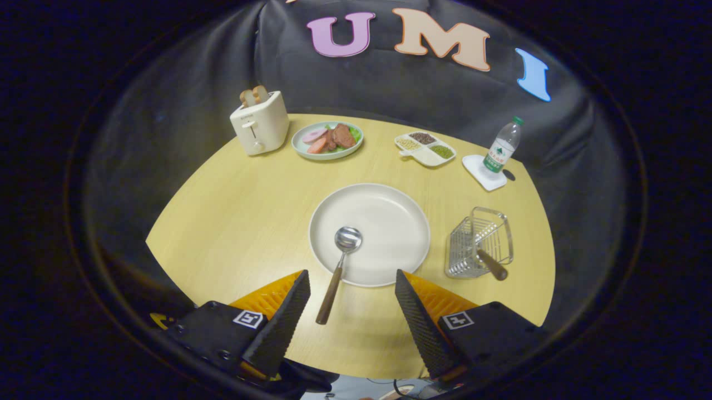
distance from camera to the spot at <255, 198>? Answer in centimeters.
~36.7 centimeters
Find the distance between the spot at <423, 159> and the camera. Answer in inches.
~18.0 inches
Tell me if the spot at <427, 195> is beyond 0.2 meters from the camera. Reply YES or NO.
YES
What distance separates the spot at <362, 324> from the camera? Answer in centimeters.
~21.9 centimeters
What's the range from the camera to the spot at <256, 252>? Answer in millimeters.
~287 millimeters
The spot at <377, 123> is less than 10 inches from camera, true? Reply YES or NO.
NO
